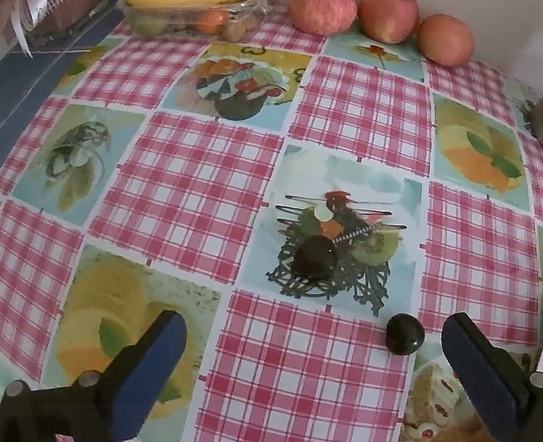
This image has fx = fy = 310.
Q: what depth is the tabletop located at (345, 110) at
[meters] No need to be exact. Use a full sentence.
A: In this image, the depth of the tabletop located at (345, 110) is roughly 0.25m.
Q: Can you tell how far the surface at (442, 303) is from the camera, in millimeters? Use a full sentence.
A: From where the picture was taken, the surface at (442, 303) is about 186mm away.
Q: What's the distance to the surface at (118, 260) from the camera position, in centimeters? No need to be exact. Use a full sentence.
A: In this image, the depth of the surface at (118, 260) is roughly 20cm.
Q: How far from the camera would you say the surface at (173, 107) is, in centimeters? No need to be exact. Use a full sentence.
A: The range from the camera to the surface at (173, 107) is 25cm.
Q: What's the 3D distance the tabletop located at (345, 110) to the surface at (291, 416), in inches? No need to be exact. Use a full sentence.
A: The direct distance between the tabletop located at (345, 110) and the surface at (291, 416) works out to 9in.
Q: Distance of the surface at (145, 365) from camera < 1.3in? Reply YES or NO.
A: NO
